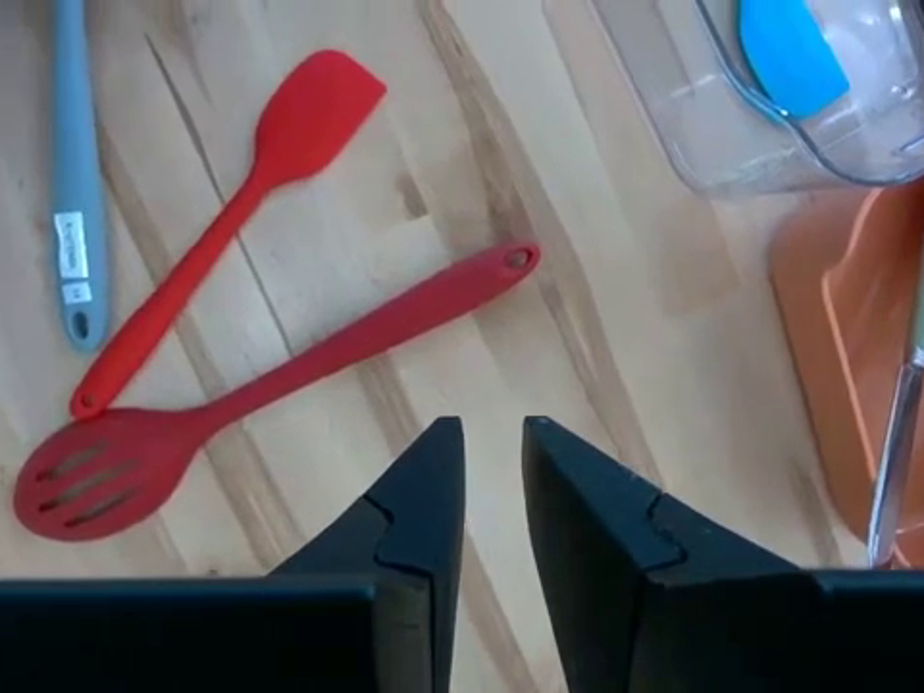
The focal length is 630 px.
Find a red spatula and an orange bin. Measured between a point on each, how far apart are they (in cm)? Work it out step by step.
Red spatula: pixel (322, 104), depth ≈ 28.8 cm
Orange bin: pixel (847, 247), depth ≈ 24.1 cm
Difference in the image plane ≈ 22.5 cm
Depth difference = 28.8 - 24.1 = 4.7 cm
Total distance = √(difference in the image plane² + depth difference²) = √(22.5² + 4.7²) = 23.0 cm
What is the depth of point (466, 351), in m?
0.305
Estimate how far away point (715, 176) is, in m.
0.310
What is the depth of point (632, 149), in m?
0.306
